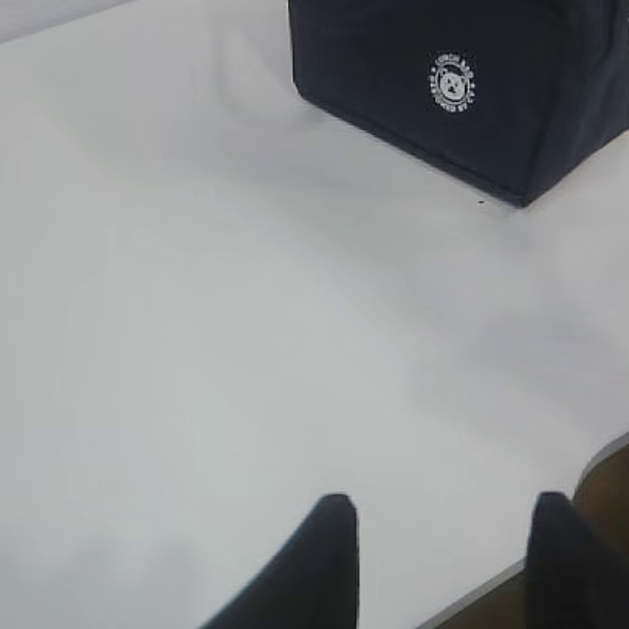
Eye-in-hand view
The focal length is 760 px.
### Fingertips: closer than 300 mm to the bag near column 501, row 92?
No

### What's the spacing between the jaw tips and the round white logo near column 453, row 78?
0.395 m

